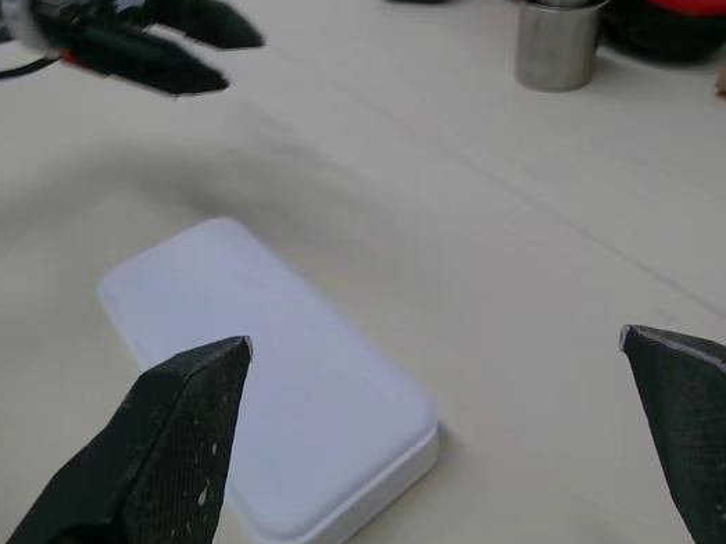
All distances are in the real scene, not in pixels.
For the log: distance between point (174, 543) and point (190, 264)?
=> 27.4 cm
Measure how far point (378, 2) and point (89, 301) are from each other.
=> 52.2 cm
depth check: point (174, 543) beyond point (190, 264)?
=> no
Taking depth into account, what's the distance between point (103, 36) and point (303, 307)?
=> 17.6 cm
